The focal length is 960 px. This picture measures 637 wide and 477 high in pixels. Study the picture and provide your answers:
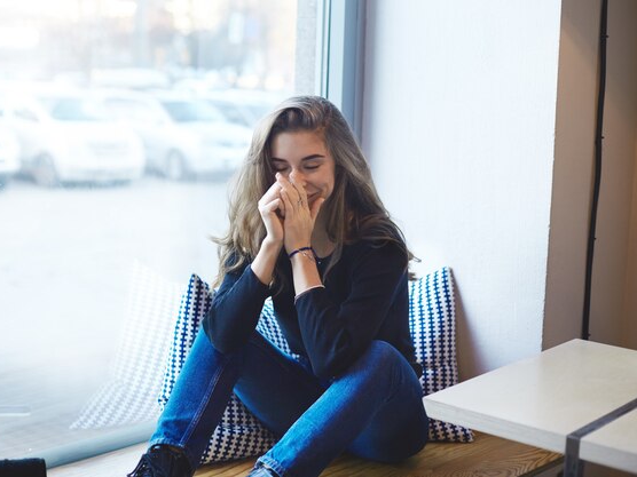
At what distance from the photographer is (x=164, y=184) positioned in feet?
8.38

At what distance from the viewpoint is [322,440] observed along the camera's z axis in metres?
1.89

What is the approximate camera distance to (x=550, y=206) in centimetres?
248

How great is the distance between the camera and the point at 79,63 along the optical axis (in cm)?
232

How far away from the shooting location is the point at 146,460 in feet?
6.61

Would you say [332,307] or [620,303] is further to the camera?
[620,303]

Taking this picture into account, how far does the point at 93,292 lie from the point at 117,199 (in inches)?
9.6

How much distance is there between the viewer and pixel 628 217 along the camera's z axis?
2.82 meters

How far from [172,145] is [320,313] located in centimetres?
77

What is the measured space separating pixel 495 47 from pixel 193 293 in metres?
1.03

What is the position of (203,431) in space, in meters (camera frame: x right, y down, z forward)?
(-0.24, 0.41, 2.05)

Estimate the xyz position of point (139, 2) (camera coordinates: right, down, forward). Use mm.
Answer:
(-449, -591, 2407)

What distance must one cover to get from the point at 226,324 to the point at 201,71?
820 millimetres

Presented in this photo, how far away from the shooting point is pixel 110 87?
2.39 metres

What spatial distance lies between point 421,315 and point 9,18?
1.32 m

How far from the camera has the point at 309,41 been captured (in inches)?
113

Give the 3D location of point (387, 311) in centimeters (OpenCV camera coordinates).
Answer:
(16, 17, 218)

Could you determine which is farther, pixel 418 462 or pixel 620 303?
pixel 620 303

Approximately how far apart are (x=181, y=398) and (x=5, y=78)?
2.74 feet

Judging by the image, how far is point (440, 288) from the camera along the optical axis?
269 cm

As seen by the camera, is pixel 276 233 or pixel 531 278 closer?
pixel 276 233
